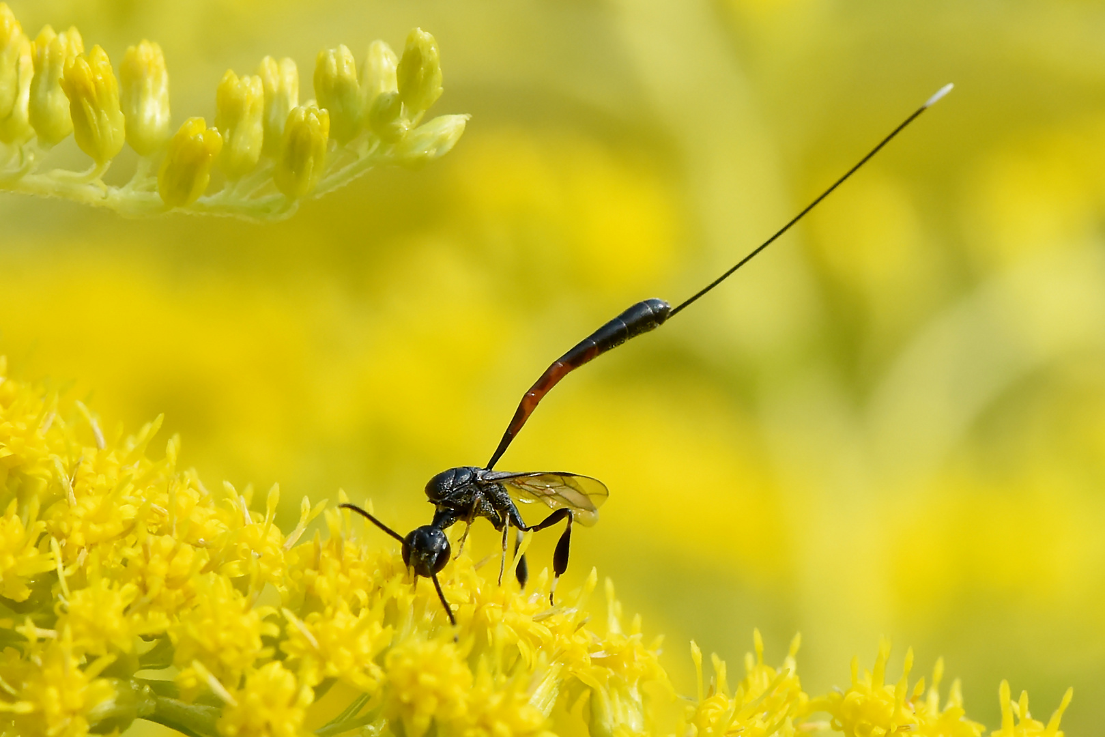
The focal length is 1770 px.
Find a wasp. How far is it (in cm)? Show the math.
Location: (553, 486)
Edge pixels: (415, 579), (951, 89)
Size in the image = √((951 − 415)² + (579 − 89)²) = 726 px
Real size ≈ 2.7 cm
Depth = focal length × real size / size in the image = 1770 × 2.7 / 726 = 6.6 cm
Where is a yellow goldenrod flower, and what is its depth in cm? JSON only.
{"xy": [51, 84], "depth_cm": 5.7}
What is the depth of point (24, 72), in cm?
5.7
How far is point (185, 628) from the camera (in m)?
0.052
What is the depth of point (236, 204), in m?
0.057
